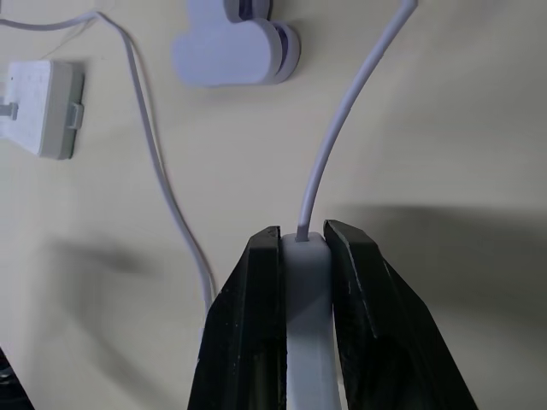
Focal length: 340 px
[request] What distance separates the switch located at (306, 341) from the camera? In centimeters, please.
[reply] 8.3cm
[request] What's the range from the camera to the surface at (273, 298)? In centimeters, please.
[reply] 6.6cm
[request] what depth is the surface at (55, 325) at
In centimeters, please.
[reply] 33.3cm
[request] What is the depth value of the surface at (242, 264)? In centimeters, please.
[reply] 7.6cm
[request] From the camera, how far is the surface at (226, 71)? In centimeters, please.
[reply] 15.8cm
[request] In three-dimensional space, how far apart are the switch located at (306, 341) and the surface at (242, 264)? In centimeters, please.
[reply] 2.6cm
[request] Tell me the distance from the viewpoint to the surface at (258, 71). In centimeters, please.
[reply] 14.6cm
[request] Please report the distance between the lens and the surface at (288, 280). In centimeters, please.
[reply] 8.3cm
